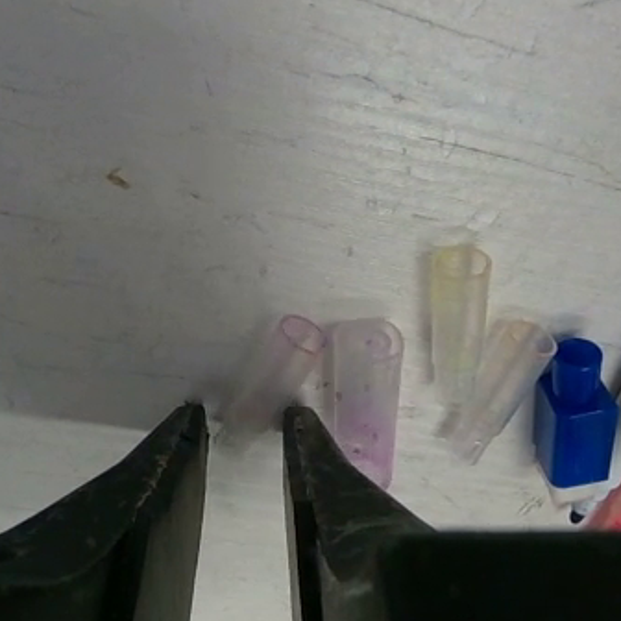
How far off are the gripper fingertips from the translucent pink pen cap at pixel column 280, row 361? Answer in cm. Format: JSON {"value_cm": 1.7}
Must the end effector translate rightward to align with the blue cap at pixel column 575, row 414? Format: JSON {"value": true}
